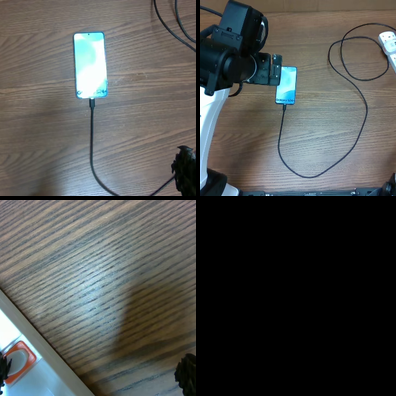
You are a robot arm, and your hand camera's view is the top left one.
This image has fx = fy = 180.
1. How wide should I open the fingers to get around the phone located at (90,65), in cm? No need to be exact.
7 cm
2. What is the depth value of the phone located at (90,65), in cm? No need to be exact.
43 cm
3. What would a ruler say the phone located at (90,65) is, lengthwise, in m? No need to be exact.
0.16 m
